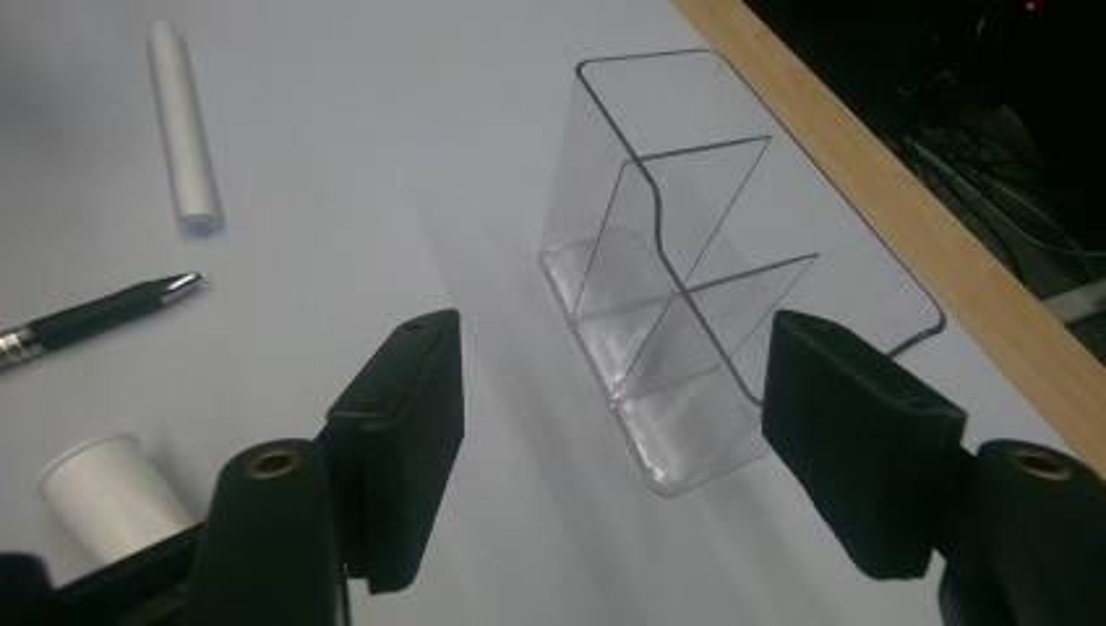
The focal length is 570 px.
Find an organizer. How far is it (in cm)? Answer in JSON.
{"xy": [700, 157], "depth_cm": 19.0}
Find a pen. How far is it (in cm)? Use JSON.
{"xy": [43, 335], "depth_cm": 20.0}
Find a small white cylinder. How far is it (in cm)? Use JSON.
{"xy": [105, 489], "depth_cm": 16.4}
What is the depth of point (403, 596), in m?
0.18
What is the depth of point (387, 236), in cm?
26.4
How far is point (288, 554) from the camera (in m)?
0.05
